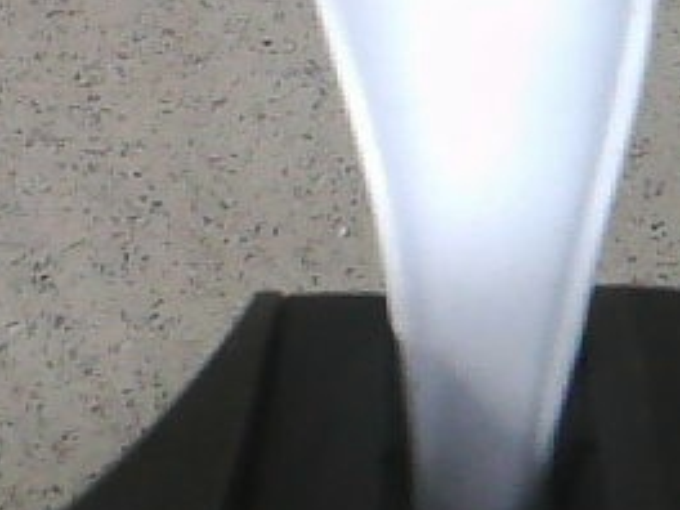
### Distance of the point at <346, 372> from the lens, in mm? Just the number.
99

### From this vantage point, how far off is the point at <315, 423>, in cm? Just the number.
9.4

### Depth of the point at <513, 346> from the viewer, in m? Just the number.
0.100

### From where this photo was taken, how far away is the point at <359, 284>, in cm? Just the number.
36.9

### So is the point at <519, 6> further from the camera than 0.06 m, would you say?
Yes

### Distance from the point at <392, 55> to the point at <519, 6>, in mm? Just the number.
11

